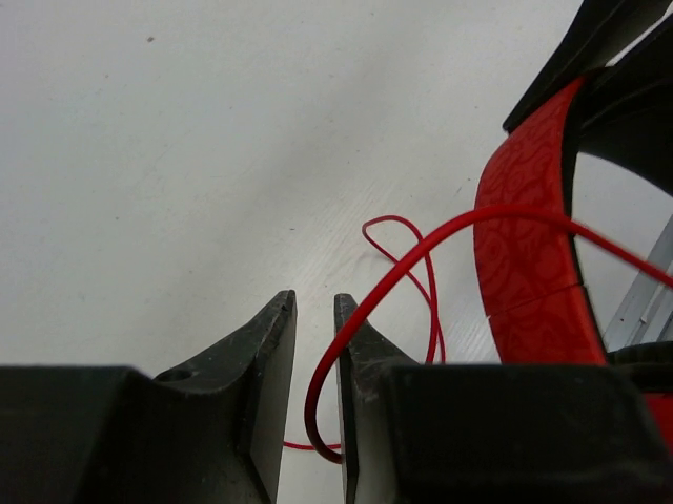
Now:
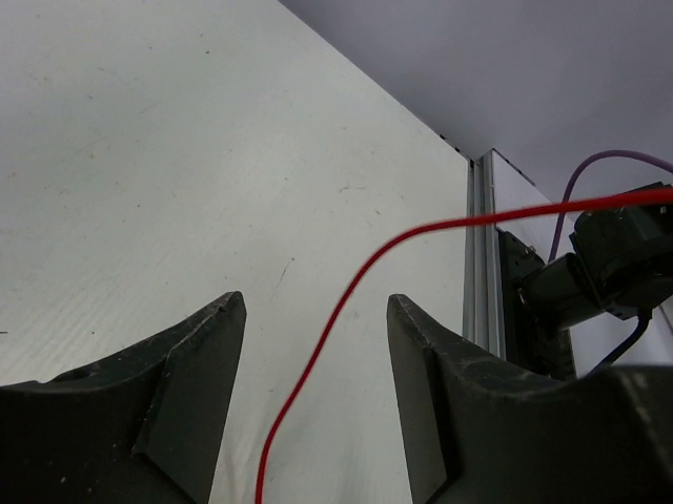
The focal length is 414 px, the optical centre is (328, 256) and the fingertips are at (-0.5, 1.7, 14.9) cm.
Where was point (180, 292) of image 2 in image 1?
[379, 207]
